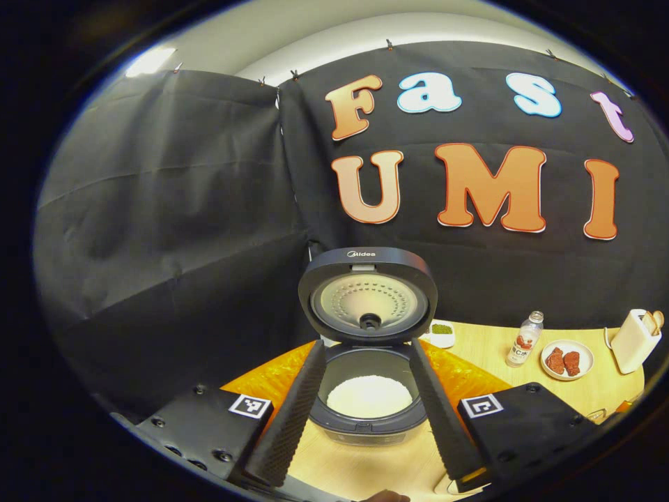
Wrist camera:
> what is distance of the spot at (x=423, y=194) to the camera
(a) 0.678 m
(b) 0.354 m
(a) 0.678 m
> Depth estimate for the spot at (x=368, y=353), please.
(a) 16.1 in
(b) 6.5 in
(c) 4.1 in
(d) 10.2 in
(a) 16.1 in
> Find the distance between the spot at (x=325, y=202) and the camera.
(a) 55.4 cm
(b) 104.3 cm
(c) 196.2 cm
(b) 104.3 cm
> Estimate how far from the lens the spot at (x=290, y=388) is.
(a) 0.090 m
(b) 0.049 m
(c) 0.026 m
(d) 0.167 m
(a) 0.090 m
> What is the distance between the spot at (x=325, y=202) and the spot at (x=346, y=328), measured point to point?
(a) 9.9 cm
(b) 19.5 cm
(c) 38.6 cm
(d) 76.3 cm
(d) 76.3 cm
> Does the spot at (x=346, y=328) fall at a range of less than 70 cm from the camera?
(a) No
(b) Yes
(b) Yes
